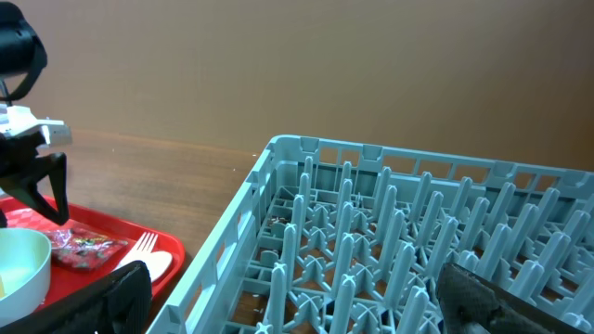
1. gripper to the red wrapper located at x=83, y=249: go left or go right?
In the photo, the red wrapper located at x=83, y=249 is found to the left of the gripper.
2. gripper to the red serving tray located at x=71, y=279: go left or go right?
In the photo, the red serving tray located at x=71, y=279 is found to the left of the gripper.
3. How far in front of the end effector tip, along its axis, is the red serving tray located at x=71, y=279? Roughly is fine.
Along the gripper's pointing direction, the red serving tray located at x=71, y=279 lies ahead of the fingertips by 16 cm.
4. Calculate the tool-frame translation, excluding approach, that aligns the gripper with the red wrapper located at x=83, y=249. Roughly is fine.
In the gripper's frame, pointing the fingers straight at the red wrapper located at x=83, y=249 calls for a shift of 24 cm left and 16 cm down.
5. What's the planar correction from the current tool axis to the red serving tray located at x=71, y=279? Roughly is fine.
The sideways and vertical offset from the gripper's axis to the red serving tray located at x=71, y=279 is 23 cm left and 17 cm down.
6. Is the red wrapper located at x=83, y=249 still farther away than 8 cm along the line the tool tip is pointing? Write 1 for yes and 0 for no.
1
